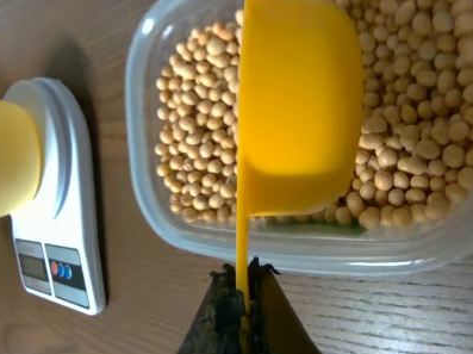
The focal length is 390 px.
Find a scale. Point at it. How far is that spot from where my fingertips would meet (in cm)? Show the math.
Where the fingertips would meet: pixel (231, 306), depth ≈ 9.5 cm
Scale: pixel (54, 228), depth ≈ 35.9 cm
Forward = object depth - fingertip depth = 35.9 - 9.5 = 26.4 cm
Right of the fingertips ≈ -16.5 cm
Down from the fingertips ≈ 2.4 cm
Distance = sqrt(forward^2 + right^2 + down^2) = sqrt(26.4^2 + (-16.5)^2 + 2.4^2) = 31.2 cm
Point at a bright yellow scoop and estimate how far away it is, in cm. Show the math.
Location: (300, 69)
Edge pixels: (238, 146), (355, 150)
Apparent size = sqrt((355 - 238)^2 + (150 - 146)^2) = 117 px
Physical size ≈ 3.0 cm
Distance from the camera = focal length * physical size / apparent size = 390 * 3.0 / 117 = 10.0 cm
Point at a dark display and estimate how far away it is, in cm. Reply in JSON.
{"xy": [33, 264], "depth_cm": 40.2}
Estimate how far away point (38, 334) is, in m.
0.45
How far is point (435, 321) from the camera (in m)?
0.17
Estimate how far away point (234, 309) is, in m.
0.07
